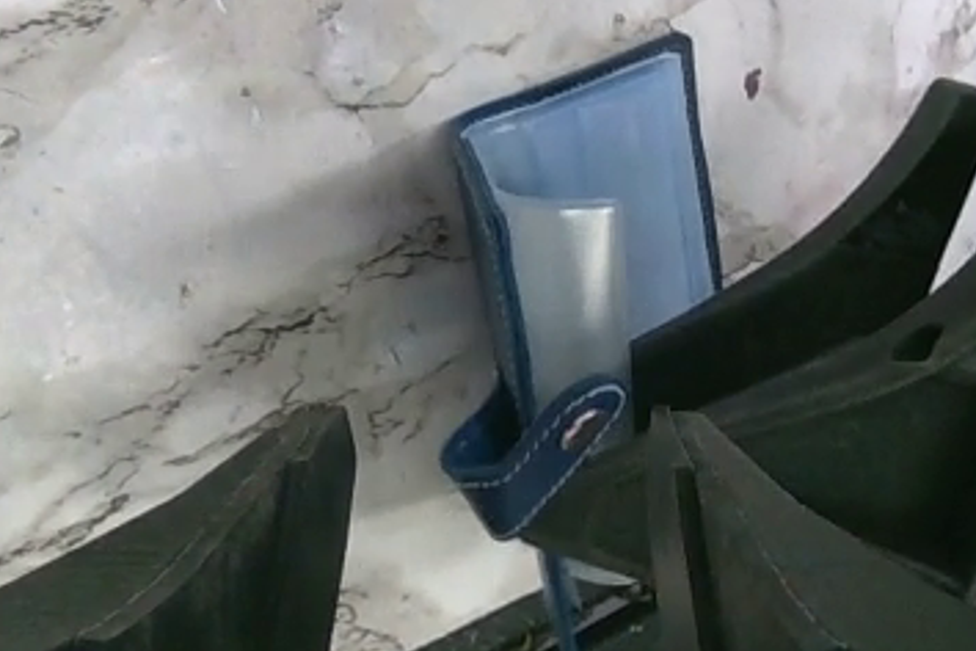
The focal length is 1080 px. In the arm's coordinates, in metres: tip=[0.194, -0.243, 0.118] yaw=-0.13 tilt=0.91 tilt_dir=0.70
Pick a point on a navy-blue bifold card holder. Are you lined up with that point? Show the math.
Navy-blue bifold card holder: at (583, 175)
Spot straight below the gripper: (183, 290)
Error right in the picture ≈ 0.104 m
Error up in the picture ≈ 0.016 m
Picture right, in the arm's axes = (cos(yaw), sin(yaw)) = (cos(-0.13), sin(-0.13)) = (0.992, -0.130)
Picture up, in the arm's axes = (-sin(yaw), cos(yaw)) = (0.130, 0.992)
Move = error right · picture right + error up · picture up = 0.104 · (0.992, -0.130) + 0.016 · (0.130, 0.992) = (0.105, 0.002) m
Target = tip + move = (0.194, -0.243) + (0.105, 0.002) = (0.299, -0.241) m
Length of the move = √(0.105² + 0.002²) = 0.105 m
Lined up (within 0.02 m)? 0.105 ≥ 0.02, so no
